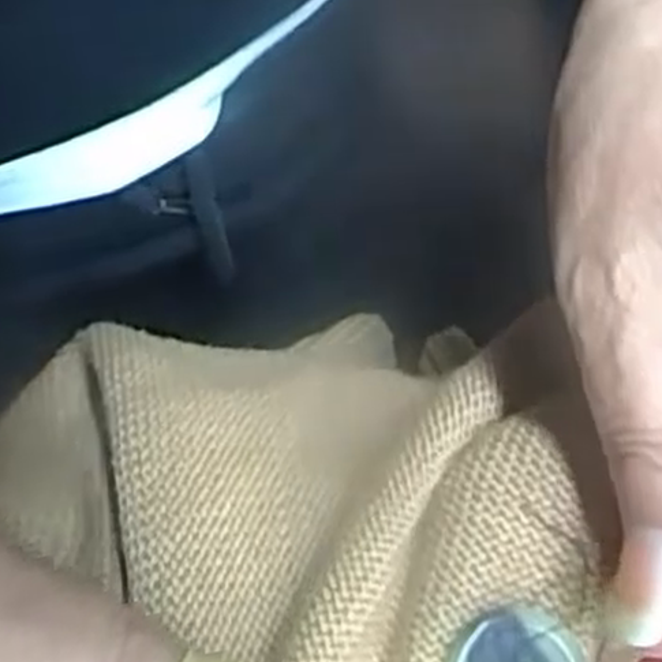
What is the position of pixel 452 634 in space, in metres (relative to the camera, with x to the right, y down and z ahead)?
(0.022, 0.054, 0.197)

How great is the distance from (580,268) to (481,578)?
0.061 m

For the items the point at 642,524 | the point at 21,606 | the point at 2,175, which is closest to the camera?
the point at 21,606

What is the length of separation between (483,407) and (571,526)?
3.3 centimetres

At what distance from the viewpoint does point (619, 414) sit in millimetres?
185

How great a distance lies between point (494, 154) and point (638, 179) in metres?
0.134

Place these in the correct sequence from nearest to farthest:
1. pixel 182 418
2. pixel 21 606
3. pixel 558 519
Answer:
pixel 21 606, pixel 558 519, pixel 182 418

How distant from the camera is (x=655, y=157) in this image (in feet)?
0.594

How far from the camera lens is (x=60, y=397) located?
272 mm

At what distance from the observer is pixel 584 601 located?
20.0 cm

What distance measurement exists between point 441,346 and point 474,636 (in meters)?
0.144

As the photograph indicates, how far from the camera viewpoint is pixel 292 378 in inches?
9.80

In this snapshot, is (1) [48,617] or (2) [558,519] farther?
(2) [558,519]

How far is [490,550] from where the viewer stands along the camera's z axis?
0.204 metres

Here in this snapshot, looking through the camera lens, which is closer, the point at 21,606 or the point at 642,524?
the point at 21,606

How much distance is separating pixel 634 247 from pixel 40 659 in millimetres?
112

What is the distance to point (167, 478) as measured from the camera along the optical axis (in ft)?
0.727

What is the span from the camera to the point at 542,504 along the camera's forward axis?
8.18 inches

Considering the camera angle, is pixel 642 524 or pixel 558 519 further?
pixel 558 519

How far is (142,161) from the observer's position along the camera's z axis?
0.267m

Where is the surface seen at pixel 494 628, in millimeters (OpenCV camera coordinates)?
(29, 53, 196)

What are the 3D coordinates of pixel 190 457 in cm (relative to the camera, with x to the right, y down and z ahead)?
(-2.8, 2.6, 22.5)

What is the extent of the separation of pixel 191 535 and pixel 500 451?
0.062 meters
